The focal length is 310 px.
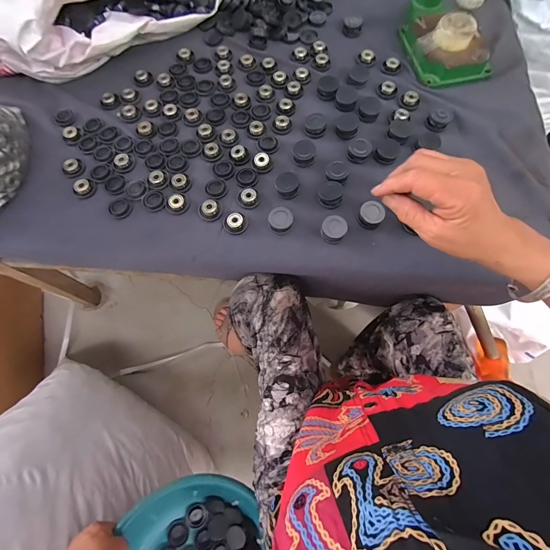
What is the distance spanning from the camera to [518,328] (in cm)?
68.2

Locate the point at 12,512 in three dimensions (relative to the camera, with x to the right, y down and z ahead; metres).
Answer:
(-0.343, 0.310, 0.408)

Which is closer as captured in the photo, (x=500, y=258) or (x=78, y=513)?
(x=500, y=258)

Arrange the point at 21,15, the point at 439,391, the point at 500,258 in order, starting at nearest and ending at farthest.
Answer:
the point at 500,258
the point at 439,391
the point at 21,15

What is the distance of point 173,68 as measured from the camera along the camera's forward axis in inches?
21.48

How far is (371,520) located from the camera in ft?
0.68

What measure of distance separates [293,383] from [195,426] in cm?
48.0

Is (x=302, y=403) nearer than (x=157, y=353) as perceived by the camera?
Yes

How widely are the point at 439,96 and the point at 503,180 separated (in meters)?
0.17

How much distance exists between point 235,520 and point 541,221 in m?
0.64

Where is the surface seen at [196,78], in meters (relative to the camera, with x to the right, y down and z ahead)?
(-0.135, -0.341, 0.539)

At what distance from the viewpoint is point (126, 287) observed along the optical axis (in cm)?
92.6

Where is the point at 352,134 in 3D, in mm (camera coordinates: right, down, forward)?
(119, -217, 482)

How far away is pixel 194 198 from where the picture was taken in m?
0.45

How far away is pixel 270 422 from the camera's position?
1.430 ft

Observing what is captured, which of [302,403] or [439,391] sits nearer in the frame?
[439,391]

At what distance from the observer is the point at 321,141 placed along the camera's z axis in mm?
483

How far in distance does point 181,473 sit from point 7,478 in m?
0.28

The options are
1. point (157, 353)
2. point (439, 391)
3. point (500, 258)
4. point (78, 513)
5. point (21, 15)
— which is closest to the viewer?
point (500, 258)

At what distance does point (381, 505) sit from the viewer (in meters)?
0.21

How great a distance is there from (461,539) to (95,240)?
476mm

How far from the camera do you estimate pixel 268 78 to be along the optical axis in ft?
1.73

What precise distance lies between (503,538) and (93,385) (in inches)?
28.02
